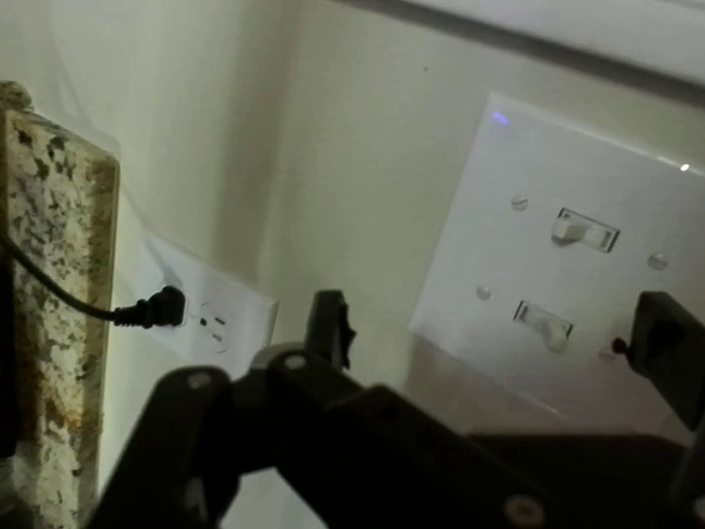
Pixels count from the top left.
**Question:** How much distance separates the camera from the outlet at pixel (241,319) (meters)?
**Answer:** Close to 0.346 metres.

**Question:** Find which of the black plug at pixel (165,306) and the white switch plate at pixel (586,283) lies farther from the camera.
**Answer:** The black plug is more distant.

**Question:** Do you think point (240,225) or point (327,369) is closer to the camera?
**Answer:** Should be point (327,369).

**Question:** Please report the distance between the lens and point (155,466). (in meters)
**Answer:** The depth is 0.087 metres.

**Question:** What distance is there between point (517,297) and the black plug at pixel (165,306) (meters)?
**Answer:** It comes to 0.234 metres.

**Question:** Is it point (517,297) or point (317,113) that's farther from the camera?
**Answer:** The more distant is point (317,113).

